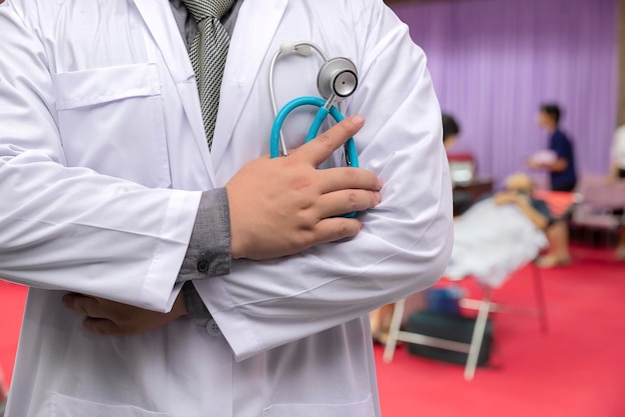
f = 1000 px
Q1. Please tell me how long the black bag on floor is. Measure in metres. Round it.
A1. 0.4

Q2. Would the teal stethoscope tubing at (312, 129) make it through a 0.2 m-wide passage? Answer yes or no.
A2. Yes.

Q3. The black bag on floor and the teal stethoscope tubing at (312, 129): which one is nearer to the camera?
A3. teal stethoscope tubing

